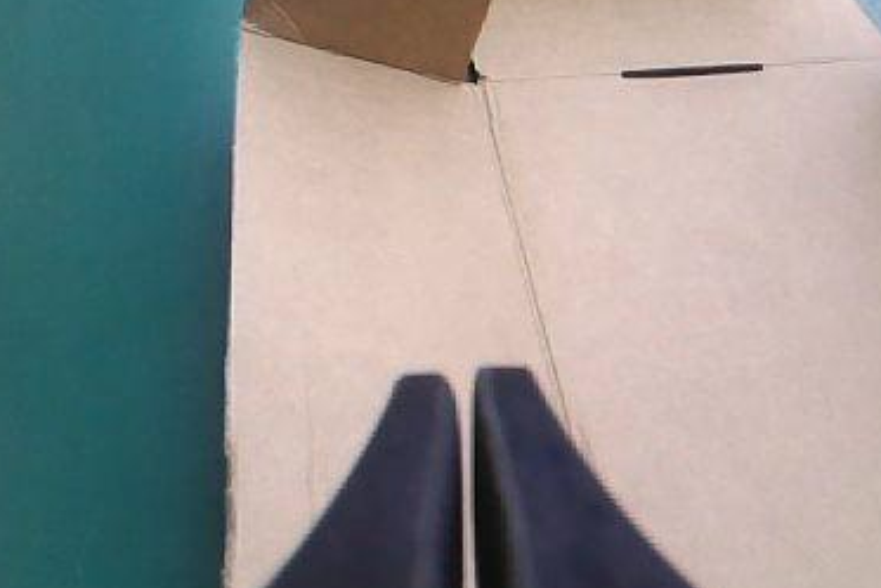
* **box visible:** Y
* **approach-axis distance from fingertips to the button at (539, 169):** Not in frame
